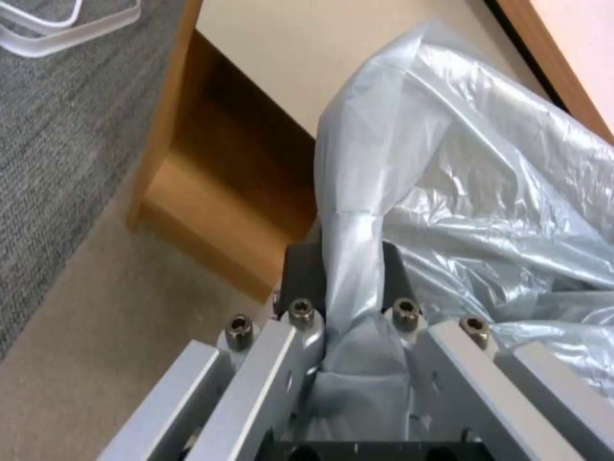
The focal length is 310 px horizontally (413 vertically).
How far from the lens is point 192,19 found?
0.251 meters

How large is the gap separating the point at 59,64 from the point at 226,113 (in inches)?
9.80

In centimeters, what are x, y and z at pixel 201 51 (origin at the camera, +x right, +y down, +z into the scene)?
(-12.0, -15.0, 34.8)

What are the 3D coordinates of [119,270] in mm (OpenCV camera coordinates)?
(-252, 40, 413)

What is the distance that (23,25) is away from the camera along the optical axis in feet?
1.454

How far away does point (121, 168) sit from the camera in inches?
18.37

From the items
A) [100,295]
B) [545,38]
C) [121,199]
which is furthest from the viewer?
[121,199]

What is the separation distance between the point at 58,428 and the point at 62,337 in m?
0.074

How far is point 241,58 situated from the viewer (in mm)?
259

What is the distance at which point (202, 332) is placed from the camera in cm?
44.6

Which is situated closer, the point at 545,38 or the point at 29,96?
the point at 545,38

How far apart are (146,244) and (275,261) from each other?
18.7cm

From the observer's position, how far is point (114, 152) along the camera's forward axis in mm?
469

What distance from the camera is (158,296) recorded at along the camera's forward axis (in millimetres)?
430

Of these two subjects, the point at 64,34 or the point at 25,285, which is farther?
the point at 64,34

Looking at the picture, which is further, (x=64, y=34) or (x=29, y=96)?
(x=64, y=34)

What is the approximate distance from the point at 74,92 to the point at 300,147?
1.234 ft

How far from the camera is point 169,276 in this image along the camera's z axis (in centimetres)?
44.8

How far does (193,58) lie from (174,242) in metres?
0.218

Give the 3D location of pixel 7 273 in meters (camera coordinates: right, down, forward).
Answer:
(-0.338, 0.037, 0.345)

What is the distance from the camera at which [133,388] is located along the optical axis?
1.228 feet

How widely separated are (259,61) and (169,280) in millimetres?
293

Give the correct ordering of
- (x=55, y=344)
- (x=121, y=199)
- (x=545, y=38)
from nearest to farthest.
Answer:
(x=545, y=38), (x=55, y=344), (x=121, y=199)
